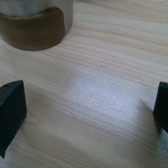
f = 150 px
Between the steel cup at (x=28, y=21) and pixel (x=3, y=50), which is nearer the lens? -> steel cup at (x=28, y=21)
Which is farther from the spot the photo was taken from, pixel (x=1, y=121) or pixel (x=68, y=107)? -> pixel (x=68, y=107)
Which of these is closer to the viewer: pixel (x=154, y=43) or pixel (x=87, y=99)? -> pixel (x=87, y=99)
